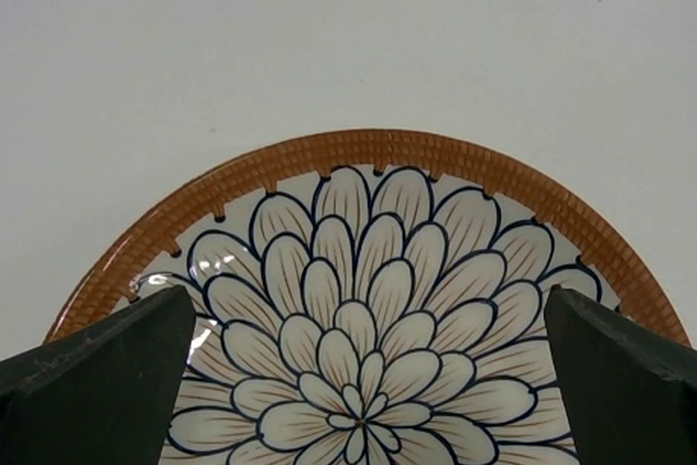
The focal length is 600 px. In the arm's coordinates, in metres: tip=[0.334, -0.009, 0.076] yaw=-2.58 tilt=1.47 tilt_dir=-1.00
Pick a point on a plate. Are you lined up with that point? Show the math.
Plate: pixel (371, 442)
Where the gripper would land if lowered vertically: (381, 392)
Error right in the picture ≈ -0.003 m
Error up in the picture ≈ -0.017 m
Picture right, in the arm's axes = (cos(yaw), sin(yaw)) = (cos(-2.58), sin(-2.58)) = (-0.846, -0.533)
Picture up, in the arm's axes = (-sin(yaw), cos(yaw)) = (0.533, -0.846)
Move = error right × picture right + error up × picture up = -0.003 × (-0.846, -0.533) + (-0.017) × (0.533, -0.846) = (-0.007, 0.016) m
Goal = tip + move = (0.334, -0.009) + (-0.007, 0.016) = (0.327, 0.007) m
Distance to move = √((-0.007)² + 0.016²) = 0.017 m
Lined up (within 0.02 m)? 0.017 < 0.02, so yes
